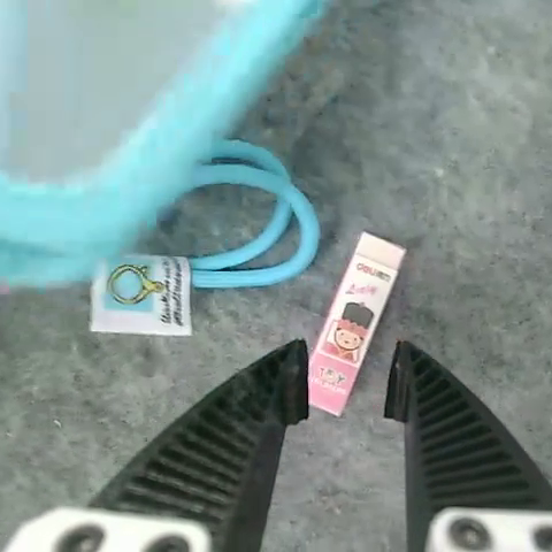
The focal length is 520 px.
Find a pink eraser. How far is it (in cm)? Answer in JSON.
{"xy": [359, 301], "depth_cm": 16.9}
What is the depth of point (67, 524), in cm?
7.2
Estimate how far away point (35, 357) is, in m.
0.18
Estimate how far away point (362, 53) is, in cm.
18.1
